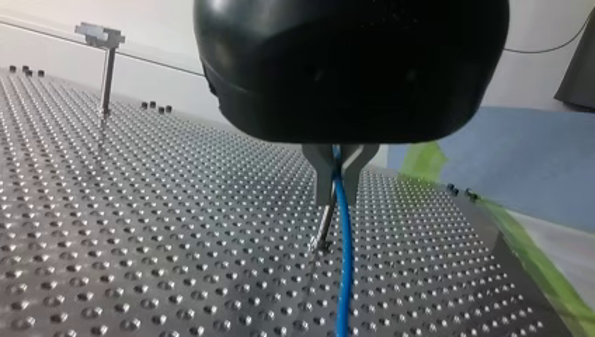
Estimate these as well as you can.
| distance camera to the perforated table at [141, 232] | 29.8 centimetres |
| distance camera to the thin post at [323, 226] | 34.8 centimetres |
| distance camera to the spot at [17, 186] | 32.0 centimetres |
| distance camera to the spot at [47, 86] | 67.2 centimetres |
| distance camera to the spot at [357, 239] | 38.7 centimetres |
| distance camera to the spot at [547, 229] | 61.0 centimetres |
